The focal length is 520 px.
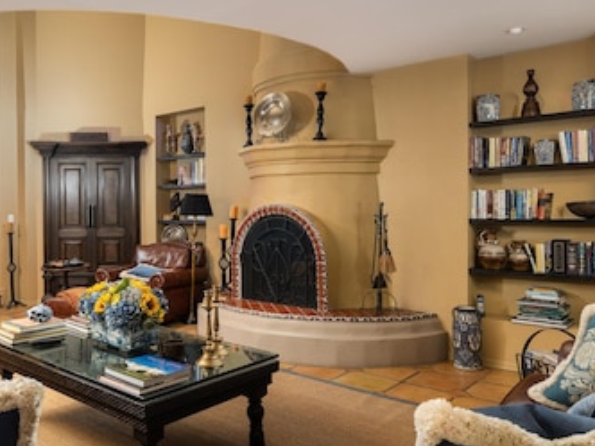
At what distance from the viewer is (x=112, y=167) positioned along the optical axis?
21.5 feet

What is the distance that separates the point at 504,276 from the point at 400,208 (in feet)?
3.23

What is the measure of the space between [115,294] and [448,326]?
2.97m

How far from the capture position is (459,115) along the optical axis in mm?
4562

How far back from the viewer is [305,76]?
5082 mm

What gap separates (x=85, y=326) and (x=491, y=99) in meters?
3.63

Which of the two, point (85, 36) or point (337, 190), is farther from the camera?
point (85, 36)

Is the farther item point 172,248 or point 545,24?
point 172,248

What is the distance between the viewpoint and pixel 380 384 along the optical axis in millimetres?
3975

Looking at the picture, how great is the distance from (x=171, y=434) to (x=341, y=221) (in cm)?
259

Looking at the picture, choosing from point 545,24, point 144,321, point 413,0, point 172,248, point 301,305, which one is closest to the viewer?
point 144,321

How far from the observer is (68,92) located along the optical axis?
657 cm

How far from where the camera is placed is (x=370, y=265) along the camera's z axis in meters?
4.99

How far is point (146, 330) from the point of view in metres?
2.81

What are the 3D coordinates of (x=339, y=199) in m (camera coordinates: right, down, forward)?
(0.35, -0.22, 4.94)

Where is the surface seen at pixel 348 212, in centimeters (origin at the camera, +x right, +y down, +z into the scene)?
(43, -10, 494)

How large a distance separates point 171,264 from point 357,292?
7.07 feet

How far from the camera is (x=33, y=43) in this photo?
647cm

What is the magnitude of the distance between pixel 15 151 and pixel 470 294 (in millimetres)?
5624

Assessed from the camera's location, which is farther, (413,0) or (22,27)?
(22,27)

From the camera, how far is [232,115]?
602 centimetres

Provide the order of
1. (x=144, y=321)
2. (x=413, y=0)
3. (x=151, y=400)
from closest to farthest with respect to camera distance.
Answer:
(x=151, y=400), (x=144, y=321), (x=413, y=0)

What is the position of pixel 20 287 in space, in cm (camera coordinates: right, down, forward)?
(-367, 86, 643)
